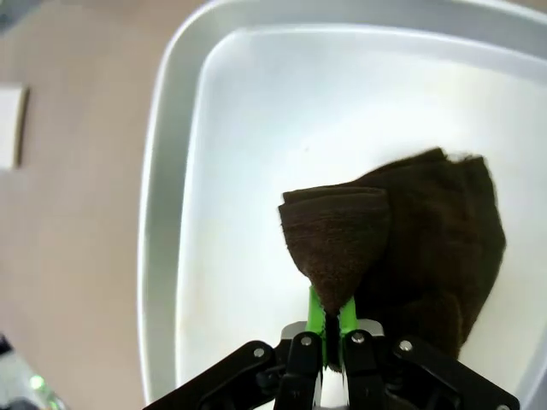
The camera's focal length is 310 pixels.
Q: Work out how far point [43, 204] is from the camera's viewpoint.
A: Its depth is about 28.4 cm.
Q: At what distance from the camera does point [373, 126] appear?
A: Around 15.5 cm.
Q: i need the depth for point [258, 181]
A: Around 18.3 cm.
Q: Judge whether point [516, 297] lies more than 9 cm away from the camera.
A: yes
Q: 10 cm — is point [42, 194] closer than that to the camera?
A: no
